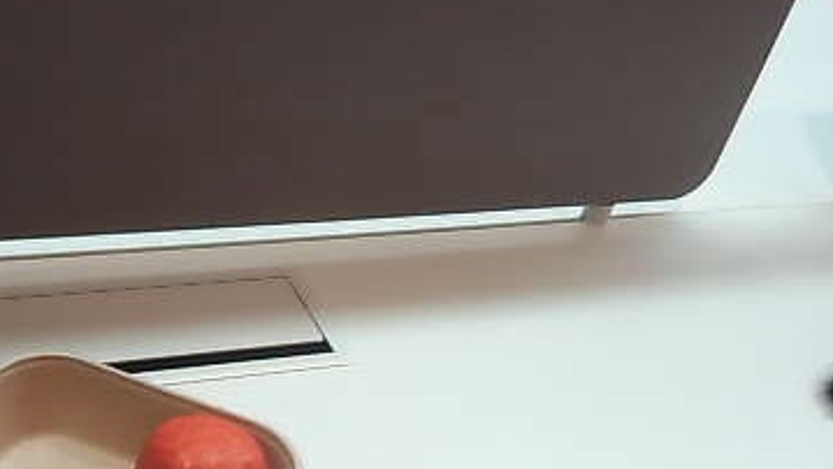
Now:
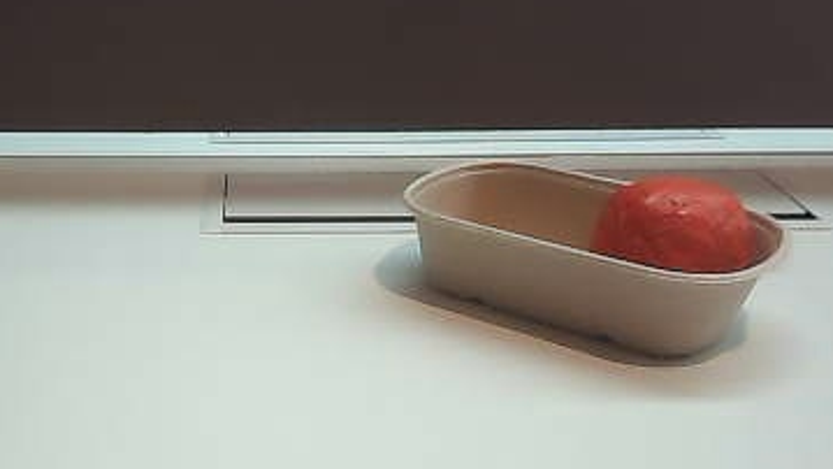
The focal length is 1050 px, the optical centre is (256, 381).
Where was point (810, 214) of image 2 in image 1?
[327, 343]
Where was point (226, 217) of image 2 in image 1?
out of view
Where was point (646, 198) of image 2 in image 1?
[177, 464]
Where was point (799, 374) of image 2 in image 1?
out of view
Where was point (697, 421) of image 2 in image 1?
out of view
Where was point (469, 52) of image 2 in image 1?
[4, 174]
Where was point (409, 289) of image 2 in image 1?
out of view
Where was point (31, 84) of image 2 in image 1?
out of view
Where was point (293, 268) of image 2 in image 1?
out of view
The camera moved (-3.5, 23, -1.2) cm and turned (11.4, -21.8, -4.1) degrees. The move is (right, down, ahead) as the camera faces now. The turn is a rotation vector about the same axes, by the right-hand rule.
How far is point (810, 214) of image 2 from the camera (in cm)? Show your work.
Match in image 1: (327, 343)
Lens distortion: small
Corrected for the turn = (327, 343) rotated by (-11.4, 21.8, 4.1) degrees = (761, 585)
Disparity in y = 585 - 214 = 371 px
Pixels from centre = 585 - 381 = 204 px
Depth = (focal length * move down - pixels from centre * move ahead) / disparity = (1050 * 23 - 204 * (-1.2)) / 371 = (24150 - (-244.8)) / 371 = 24394.8 / 371 = 65.8 cm
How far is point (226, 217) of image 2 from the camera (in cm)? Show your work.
Match in image 1: out of view, so can't triangulate
Depth: about 66.9 cm
